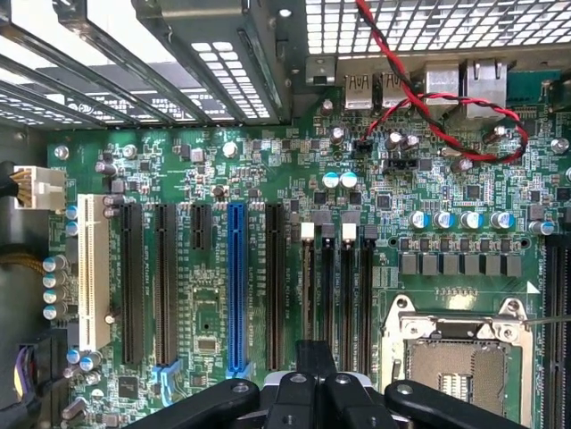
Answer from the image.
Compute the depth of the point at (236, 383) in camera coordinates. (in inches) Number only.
4.0
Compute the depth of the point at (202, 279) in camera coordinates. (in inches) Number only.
7.8
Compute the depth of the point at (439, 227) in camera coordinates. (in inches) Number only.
7.3
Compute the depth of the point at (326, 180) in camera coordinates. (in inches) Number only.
7.2
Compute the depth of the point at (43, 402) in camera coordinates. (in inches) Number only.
7.4
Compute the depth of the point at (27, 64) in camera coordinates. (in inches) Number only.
4.6
